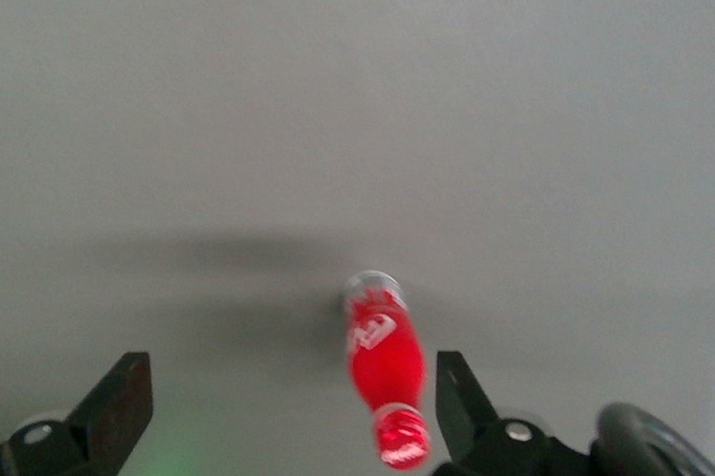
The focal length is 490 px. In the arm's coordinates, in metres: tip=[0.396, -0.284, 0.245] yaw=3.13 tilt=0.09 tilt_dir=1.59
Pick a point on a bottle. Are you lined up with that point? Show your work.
Bottle: pixel (383, 351)
Going straight down, the gripper lands at: (306, 191)
Offset right in the image ≈ 0.049 m
Offset up in the image ≈ -0.076 m
Image right, in the arm's axes = (cos(yaw), sin(yaw)) = (cos(3.13), sin(3.13)) = (-1.000, 0.012)
Image up, in the arm's axes = (-sin(yaw), cos(yaw)) = (-0.012, -1.000)
Move = offset right · image right + offset up · image up = 0.049 · (-1.000, 0.012) + (-0.076) · (-0.012, -1.000) = (-0.048, 0.077) m
New position = tip + move = (0.396, -0.284) + (-0.048, 0.077) = (0.348, -0.207) m
Length of the move = √((-0.048)² + 0.077²) = 0.091 m
Lined up (within 0.02 m)? 0.091 ≥ 0.02, so no
